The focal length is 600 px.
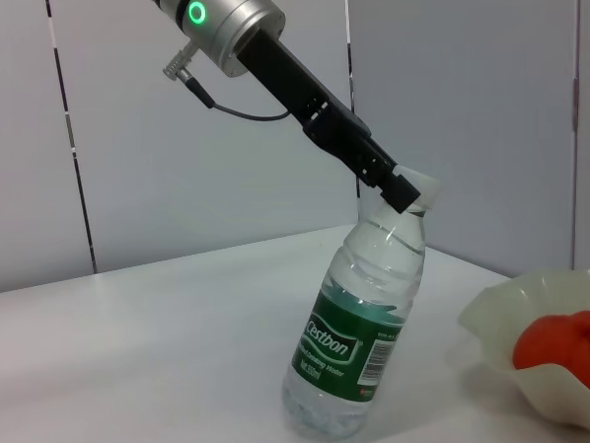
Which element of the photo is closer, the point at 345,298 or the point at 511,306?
the point at 345,298

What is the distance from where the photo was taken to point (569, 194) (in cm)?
56.7

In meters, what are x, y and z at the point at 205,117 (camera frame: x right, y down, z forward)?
(-0.126, -0.146, 0.843)

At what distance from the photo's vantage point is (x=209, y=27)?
36.4 centimetres

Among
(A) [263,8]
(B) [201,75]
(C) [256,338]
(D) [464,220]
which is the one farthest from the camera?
(B) [201,75]

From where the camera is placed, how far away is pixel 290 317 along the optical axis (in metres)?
0.61

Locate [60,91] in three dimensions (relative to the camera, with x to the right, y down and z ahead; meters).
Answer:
(-0.302, -0.168, 0.779)

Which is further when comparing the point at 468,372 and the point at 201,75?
the point at 201,75

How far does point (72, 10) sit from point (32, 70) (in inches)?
3.59

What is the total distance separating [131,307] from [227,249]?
22.9 cm

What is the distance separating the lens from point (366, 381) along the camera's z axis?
0.38 meters

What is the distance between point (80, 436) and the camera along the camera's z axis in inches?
16.96

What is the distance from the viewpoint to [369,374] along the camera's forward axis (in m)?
0.38

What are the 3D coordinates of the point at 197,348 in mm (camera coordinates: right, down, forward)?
(-89, 117, 553)

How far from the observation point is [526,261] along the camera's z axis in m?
0.64

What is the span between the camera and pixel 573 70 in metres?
0.54

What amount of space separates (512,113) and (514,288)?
0.22 metres

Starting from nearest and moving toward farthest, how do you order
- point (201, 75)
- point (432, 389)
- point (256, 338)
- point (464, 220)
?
point (432, 389), point (256, 338), point (464, 220), point (201, 75)

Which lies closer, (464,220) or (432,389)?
(432,389)

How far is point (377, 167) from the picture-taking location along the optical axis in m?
0.36

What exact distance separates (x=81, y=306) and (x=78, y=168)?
0.21 metres

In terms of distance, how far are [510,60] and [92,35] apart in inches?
20.18

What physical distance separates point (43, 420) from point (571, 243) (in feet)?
1.60
